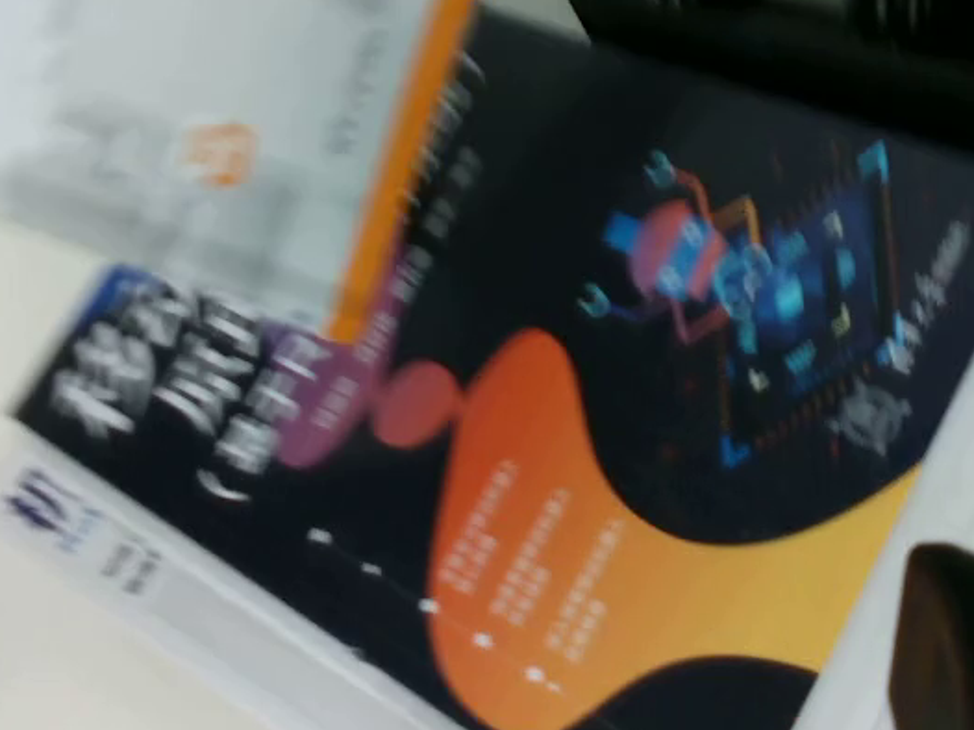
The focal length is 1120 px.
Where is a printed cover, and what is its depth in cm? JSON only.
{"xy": [597, 482], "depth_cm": 27.1}
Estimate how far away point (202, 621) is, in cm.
32.5
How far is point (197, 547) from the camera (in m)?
0.317
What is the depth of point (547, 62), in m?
0.316
